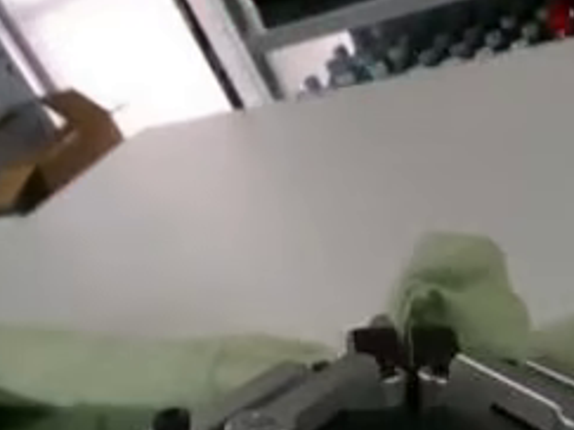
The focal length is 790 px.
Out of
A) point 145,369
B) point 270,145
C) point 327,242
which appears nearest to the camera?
point 145,369

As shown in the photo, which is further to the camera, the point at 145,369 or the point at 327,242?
the point at 327,242

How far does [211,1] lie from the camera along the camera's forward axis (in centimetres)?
245.0

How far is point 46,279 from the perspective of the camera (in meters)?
0.752

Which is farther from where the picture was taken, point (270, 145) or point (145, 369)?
point (270, 145)

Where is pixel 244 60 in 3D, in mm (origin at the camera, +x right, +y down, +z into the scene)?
(-130, -499, 2531)

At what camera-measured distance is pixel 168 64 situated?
110.73 inches

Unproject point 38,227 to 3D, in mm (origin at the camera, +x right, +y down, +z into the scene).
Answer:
(-269, 13, 903)

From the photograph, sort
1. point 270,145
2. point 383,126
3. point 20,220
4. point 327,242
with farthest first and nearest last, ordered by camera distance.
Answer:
1. point 20,220
2. point 270,145
3. point 383,126
4. point 327,242

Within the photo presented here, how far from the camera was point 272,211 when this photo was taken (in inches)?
24.64

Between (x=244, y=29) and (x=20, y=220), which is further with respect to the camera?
(x=244, y=29)

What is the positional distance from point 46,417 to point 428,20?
46.85 inches

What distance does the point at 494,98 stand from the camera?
592 millimetres

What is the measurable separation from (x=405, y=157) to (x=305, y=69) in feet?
6.103

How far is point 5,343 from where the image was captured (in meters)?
0.499

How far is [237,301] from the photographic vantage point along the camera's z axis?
0.536 meters

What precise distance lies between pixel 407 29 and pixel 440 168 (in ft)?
3.468

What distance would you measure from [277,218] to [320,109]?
19.6 cm

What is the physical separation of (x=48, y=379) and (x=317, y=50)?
1.960m

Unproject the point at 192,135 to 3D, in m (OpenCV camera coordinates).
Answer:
(-0.105, -0.092, 0.914)

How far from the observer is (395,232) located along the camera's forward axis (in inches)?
19.79

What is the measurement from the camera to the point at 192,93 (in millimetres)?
2837

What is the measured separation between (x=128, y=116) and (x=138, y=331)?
2663mm
